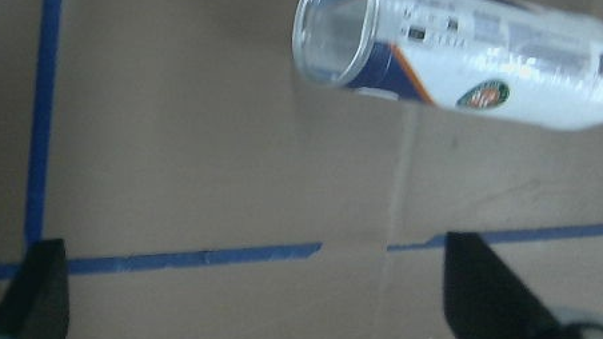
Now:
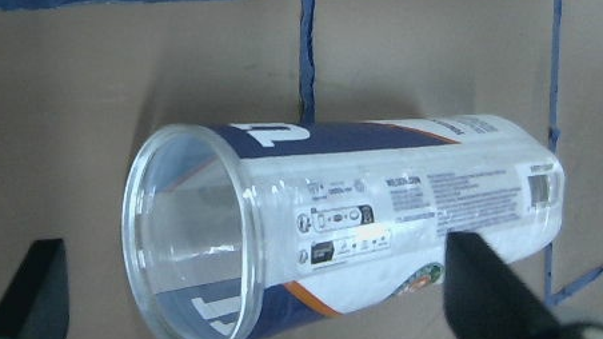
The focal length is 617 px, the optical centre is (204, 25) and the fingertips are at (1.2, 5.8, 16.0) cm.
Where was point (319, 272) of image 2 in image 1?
[412, 46]
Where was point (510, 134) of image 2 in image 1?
[595, 24]
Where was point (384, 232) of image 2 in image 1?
[464, 38]
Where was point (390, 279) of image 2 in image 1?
[465, 77]
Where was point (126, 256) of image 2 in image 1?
[294, 32]
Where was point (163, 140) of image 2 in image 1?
out of view
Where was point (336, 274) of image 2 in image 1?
[425, 53]
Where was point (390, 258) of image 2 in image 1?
[465, 59]
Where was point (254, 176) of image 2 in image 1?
out of view
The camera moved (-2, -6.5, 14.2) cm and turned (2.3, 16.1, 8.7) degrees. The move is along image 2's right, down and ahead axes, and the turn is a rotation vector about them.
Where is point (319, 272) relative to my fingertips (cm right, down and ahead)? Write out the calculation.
Same point in image 1: (412, 46)
Lens distortion: small
With the camera's turn undone = (412, 46) rotated by (-2.3, -16.1, -8.7) degrees = (235, 52)
Shift in y = 52 - 272 = -220 px
Pixels from centre = 52 - 25 = 27 px
Depth = (focal length * move down - pixels from centre * move ahead) / shift = (617 * (-6.5) - 27 * 14.2) / (-220) = (-4010.5 - 383.4) / (-220) = -4393.9 / (-220) = 20.0 cm
Right of the camera = (x - centre x) * depth / focal length = (319 - 204) * 20.0 / 617 = 3.7 cm
Down from the camera = (y - centre y) * depth / focal length = (272 - 25) * 20.0 / 617 = 8.0 cm
From the fingertips = (right, down, depth) - fingertips = (3.7, 8.0, 20.0) - (1.2, 5.8, 16.0) = (2.5, 2.2, 4.0) cm
Would the fingertips close on that exact spot? no
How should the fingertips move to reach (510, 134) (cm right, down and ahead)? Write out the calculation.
Same point in image 1: (595, 24)
Lens distortion: small
With the camera's turn undone = (595, 24) rotated by (-2.3, -16.1, -8.7) degrees = (382, 8)
Shift in x = 382 - 510 = -128 px
Pixels from centre = 382 - 204 = 178 px
Depth = (focal length * move right - pixels from centre * move ahead) / shift = (617 * (-2) - 178 * 14.2) / (-128) = (-1234 - 2527.6) / (-128) = -3761.6 / (-128) = 29.4 cm
Right of the camera = (x - centre x) * depth / focal length = (510 - 204) * 29.4 / 617 = 14.6 cm
Down from the camera = (y - centre y) * depth / focal length = (134 - 25) * 29.4 / 617 = 5.2 cm
From the fingertips = (right, down, depth) - fingertips = (14.6, 5.2, 29.4) - (1.2, 5.8, 16.0) = (13.4, -0.6, 13.4) cm
Would the fingertips close on that exact spot? no
